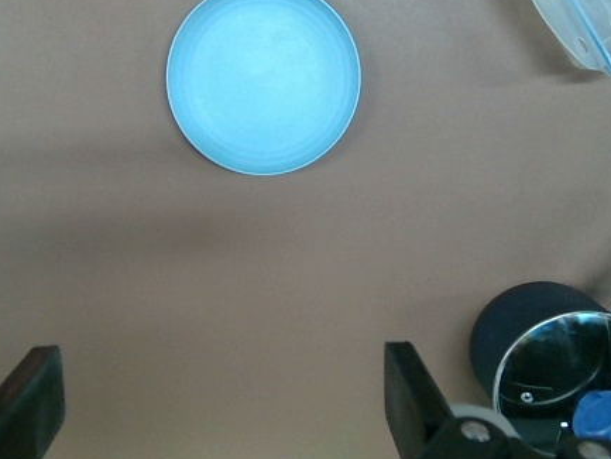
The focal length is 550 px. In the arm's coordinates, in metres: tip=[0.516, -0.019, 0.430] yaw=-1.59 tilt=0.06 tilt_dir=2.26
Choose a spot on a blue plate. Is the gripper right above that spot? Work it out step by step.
Blue plate: pixel (263, 61)
Going straight down, the gripper lands at: (266, 145)
Error right in the picture ≈ -0.003 m
Error up in the picture ≈ 0.089 m
Picture right, in the arm's axes = (cos(yaw), sin(yaw)) = (cos(-1.59), sin(-1.59)) = (-0.019, -1.000)
Picture up, in the arm's axes = (-sin(yaw), cos(yaw)) = (1.000, -0.019)
Move = error right × picture right + error up × picture up = -0.003 × (-0.019, -1.000) + 0.089 × (1.000, -0.019) = (0.089, 0.001) m
Target = tip + move = (0.516, -0.019) + (0.089, 0.001) = (0.605, -0.018) m
Length of the move = √(0.089² + 0.001²) = 0.089 m
Lined up (within 0.02 m)? 0.089 ≥ 0.02, so no
